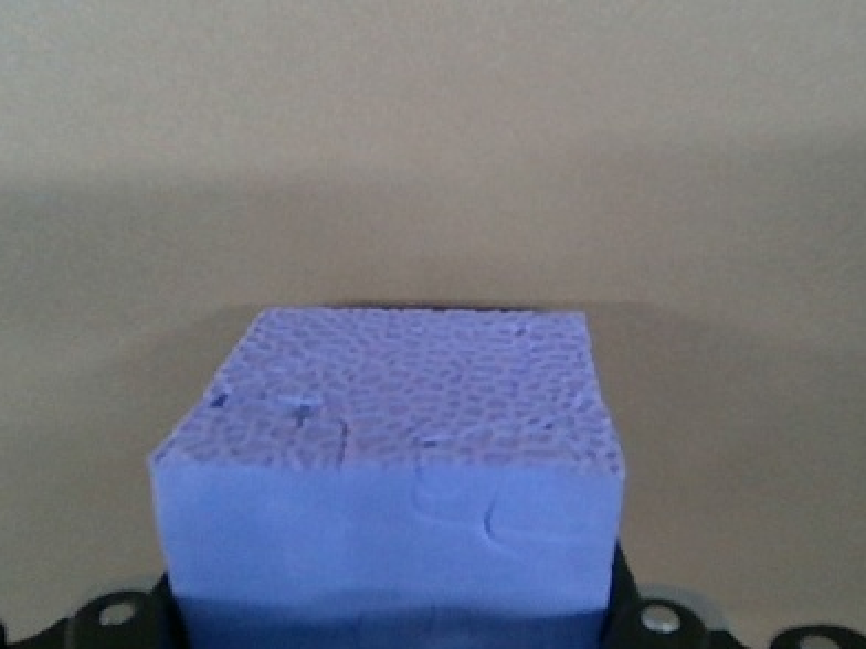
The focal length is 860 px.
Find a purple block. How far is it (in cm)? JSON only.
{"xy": [387, 488], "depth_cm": 10.4}
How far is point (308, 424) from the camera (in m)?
0.113
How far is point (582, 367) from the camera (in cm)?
13.3
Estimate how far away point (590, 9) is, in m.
0.159
